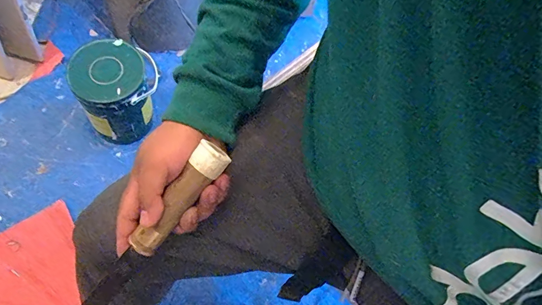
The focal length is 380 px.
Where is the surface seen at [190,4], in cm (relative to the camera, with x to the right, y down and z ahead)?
(-20.1, -35.7, 93.3)

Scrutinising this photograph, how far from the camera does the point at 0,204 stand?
0.858m

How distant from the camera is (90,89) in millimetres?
800

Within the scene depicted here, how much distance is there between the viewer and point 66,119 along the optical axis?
969mm

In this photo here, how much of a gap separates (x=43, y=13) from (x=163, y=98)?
432 mm

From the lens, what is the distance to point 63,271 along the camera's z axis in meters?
0.801

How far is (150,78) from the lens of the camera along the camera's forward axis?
85.8 cm

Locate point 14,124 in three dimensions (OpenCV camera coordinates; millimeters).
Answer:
(-678, -76, 935)

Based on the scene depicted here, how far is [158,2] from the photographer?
0.916m

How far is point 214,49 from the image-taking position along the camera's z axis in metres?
0.371

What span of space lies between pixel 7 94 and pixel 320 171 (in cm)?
100.0

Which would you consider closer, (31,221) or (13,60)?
(31,221)

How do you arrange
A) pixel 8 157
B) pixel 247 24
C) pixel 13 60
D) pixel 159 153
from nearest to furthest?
pixel 159 153 < pixel 247 24 < pixel 8 157 < pixel 13 60

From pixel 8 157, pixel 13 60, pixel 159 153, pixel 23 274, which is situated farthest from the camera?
pixel 13 60

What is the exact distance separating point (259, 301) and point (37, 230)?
553mm

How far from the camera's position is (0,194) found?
87.2 cm

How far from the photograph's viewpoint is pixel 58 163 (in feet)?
3.020

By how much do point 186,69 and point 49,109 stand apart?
78.9cm

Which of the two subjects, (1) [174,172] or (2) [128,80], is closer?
(1) [174,172]

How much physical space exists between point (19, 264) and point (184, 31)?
730mm

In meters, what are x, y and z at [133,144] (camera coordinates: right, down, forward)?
(-0.372, -0.022, 0.984)

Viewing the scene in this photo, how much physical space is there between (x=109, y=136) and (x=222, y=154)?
0.693 meters

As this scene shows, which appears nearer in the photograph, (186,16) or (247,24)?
(247,24)
